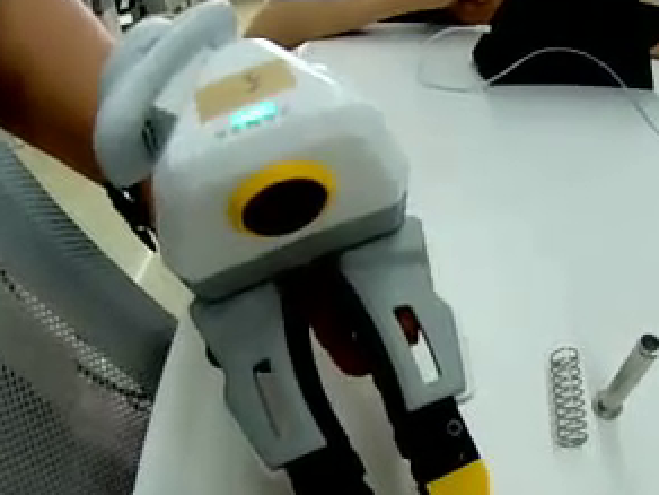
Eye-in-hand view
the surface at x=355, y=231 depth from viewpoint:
15 centimetres
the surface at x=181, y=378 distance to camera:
25 centimetres
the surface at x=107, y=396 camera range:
28 centimetres
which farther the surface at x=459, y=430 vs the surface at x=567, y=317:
The surface at x=567, y=317
